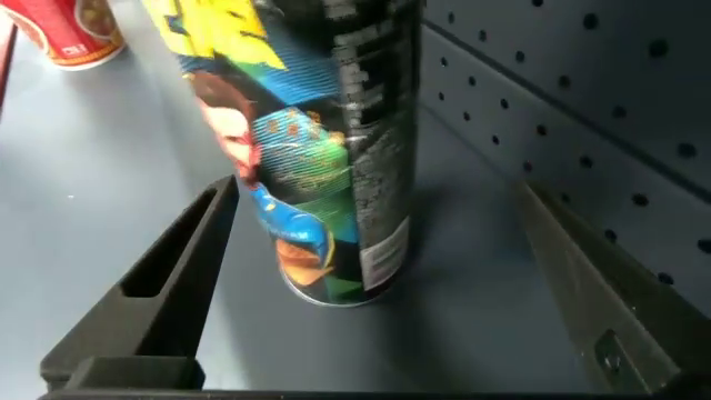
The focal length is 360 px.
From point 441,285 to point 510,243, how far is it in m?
0.043

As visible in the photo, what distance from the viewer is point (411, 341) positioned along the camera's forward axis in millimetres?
162

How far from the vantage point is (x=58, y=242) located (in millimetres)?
220

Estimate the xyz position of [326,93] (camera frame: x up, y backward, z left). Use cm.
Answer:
(2.6, -9.0, 0.7)

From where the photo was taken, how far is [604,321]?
0.079 metres

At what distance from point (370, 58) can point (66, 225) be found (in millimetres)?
241

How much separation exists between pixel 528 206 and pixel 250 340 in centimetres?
13.2

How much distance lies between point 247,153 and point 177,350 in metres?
0.056

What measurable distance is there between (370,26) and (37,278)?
0.233 m

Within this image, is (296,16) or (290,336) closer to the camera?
(296,16)

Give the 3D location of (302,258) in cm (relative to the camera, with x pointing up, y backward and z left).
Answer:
(-2.3, -14.6, 2.1)

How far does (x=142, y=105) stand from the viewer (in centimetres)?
30.8

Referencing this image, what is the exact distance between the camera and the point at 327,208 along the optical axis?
12.2 centimetres

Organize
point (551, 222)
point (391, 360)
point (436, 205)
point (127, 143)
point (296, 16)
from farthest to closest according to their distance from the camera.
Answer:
point (127, 143)
point (436, 205)
point (391, 360)
point (551, 222)
point (296, 16)

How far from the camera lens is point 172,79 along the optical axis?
1.058 feet

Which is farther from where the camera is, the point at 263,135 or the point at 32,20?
the point at 32,20

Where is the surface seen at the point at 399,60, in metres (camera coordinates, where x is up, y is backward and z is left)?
(0.036, -0.094, -0.012)

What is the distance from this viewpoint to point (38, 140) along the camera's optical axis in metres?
0.293

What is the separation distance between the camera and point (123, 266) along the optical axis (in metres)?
0.203

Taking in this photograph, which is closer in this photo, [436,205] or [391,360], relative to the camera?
[391,360]

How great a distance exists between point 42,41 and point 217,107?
1.111 ft

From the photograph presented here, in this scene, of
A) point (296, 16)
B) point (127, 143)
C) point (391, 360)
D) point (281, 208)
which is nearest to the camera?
point (296, 16)

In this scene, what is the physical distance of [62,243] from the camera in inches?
8.62
